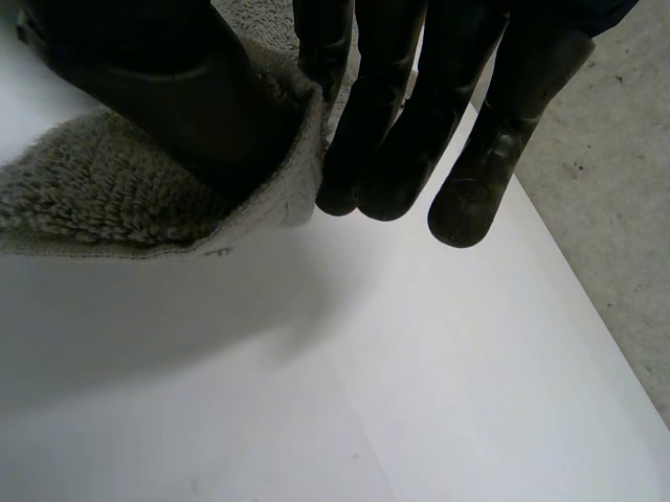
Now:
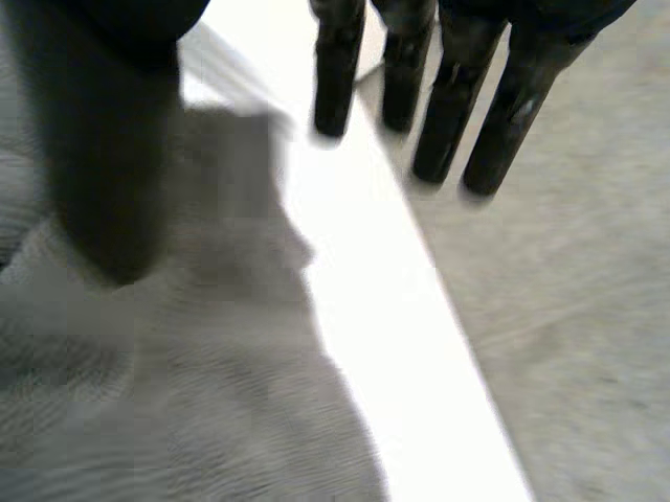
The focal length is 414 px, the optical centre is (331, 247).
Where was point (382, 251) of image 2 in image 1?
out of view
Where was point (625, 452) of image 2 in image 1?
[605, 126]
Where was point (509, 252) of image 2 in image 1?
out of view
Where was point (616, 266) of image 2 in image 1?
out of view
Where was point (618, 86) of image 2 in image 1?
out of view
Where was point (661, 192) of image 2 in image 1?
out of view
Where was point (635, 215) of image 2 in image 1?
out of view
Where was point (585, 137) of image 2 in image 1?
out of view
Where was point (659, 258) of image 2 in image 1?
out of view
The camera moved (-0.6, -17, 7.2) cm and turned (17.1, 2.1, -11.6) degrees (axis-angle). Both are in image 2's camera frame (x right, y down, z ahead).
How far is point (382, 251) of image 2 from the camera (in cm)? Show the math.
Match in image 1: out of view, so can't triangulate
Estimated depth ≈ 53.7 cm
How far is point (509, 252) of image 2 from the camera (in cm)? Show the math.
Match in image 1: out of view, so can't triangulate
Estimated depth ≈ 62.4 cm
